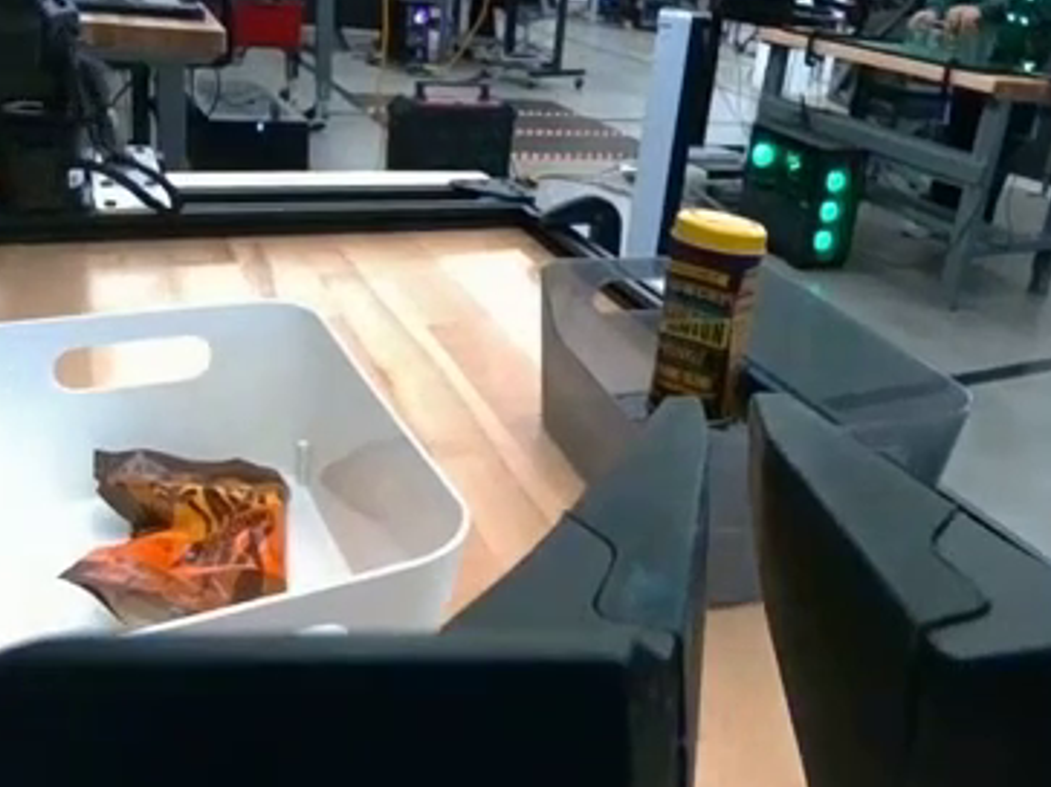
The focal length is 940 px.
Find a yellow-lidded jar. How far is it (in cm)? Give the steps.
Location: (719, 241)
Edge pixels: (664, 308), (750, 320)
Size in the image = √((750 − 664)² + (320 − 308)²) = 87 px
Physical size ≈ 4.8 cm
Depth = focal length × physical size / size in the image = 940 × 4.8 / 87 = 51.9 cm
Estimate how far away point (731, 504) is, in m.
0.363
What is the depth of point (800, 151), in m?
3.728
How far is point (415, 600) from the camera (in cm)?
24.2
